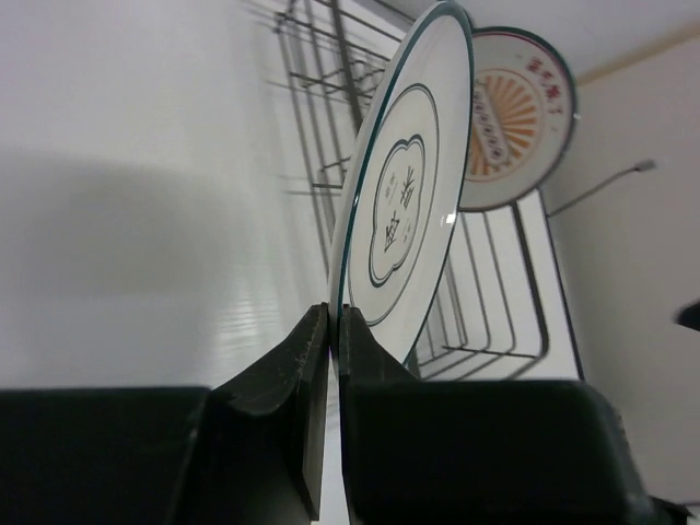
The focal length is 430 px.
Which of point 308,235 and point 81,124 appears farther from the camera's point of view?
point 308,235

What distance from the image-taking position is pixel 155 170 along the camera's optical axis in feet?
1.02

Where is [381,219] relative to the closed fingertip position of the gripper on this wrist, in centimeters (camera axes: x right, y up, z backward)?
(1.7, 3.6, -1.9)

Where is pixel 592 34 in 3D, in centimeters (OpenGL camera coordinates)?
(46.2, 44.3, -82.2)

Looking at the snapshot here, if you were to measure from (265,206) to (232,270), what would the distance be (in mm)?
69

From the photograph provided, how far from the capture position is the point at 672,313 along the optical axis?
35.94 inches

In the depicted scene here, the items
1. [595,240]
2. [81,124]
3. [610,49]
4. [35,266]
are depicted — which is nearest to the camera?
[35,266]

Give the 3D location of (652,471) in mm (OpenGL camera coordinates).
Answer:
(664, -465, -944)

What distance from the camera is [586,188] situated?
40.15 inches

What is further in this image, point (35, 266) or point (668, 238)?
point (668, 238)

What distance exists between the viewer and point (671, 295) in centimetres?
90.9

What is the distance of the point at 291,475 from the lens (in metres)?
0.06

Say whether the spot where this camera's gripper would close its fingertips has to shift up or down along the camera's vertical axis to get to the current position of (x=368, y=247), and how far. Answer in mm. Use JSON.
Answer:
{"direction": "up", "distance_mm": 24}

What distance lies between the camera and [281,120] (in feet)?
1.34

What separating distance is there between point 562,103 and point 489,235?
27.1 cm

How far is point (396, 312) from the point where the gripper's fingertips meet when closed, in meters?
0.06

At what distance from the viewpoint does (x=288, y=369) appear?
3.48 inches

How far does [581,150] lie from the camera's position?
3.360 feet

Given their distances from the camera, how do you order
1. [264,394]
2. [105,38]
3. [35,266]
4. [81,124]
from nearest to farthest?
[264,394] → [35,266] → [81,124] → [105,38]

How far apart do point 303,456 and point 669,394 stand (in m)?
1.12

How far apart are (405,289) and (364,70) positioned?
392 millimetres

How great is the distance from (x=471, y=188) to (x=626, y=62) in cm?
77.5

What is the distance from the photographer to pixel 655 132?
3.026 feet

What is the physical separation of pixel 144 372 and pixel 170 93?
21.0 centimetres

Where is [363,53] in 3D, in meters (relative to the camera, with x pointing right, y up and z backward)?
(0.012, 0.256, -0.520)

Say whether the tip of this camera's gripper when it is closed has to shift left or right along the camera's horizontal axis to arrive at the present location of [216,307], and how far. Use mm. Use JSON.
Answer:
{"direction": "left", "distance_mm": 97}

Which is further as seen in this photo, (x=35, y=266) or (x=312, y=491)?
(x=35, y=266)
